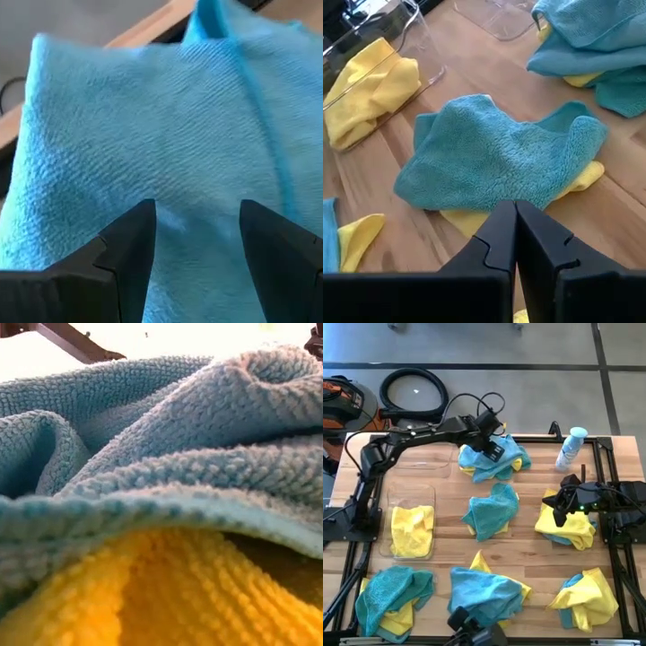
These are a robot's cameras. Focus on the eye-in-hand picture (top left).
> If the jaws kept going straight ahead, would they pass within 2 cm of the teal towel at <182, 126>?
No
